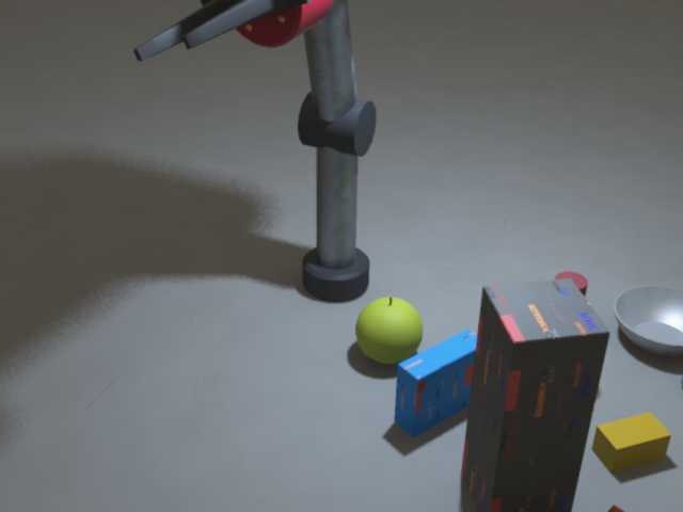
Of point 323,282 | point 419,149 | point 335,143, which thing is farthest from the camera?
point 419,149

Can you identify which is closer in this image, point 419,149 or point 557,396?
point 557,396

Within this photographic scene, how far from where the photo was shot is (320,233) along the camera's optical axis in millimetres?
954

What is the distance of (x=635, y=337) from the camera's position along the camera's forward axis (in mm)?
883

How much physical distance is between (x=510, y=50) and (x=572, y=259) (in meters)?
0.76

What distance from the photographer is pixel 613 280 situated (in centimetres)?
102.2

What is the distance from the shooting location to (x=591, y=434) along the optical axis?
0.80 meters

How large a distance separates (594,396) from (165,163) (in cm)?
79.0

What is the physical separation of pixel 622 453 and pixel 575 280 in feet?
0.53

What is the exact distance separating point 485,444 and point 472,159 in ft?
2.20

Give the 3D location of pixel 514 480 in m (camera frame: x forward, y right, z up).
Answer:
(0.677, 0.134, -0.173)

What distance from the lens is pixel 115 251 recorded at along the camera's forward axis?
106.2 cm

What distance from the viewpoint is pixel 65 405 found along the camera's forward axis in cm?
83.2

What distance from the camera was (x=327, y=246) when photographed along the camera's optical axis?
0.96 meters

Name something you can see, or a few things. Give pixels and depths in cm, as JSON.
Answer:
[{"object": "box", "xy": [434, 383], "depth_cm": 78.1}, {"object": "block", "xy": [631, 442], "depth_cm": 75.5}]

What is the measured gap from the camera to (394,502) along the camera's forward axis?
73.4 cm

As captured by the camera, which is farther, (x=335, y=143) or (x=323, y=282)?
(x=323, y=282)

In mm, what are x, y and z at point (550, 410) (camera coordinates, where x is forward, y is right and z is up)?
(643, 153, -113)
